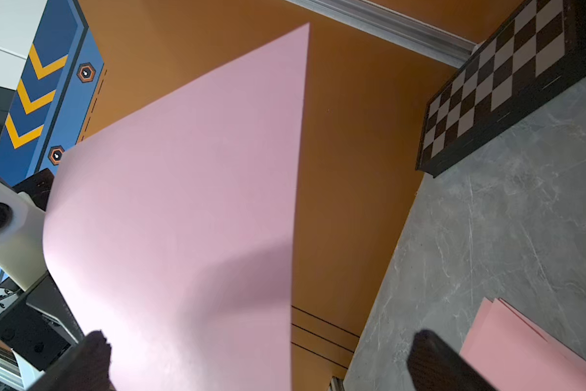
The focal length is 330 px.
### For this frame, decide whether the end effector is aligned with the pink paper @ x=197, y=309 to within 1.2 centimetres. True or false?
false

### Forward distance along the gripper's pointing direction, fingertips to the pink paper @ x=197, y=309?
about 19 millimetres

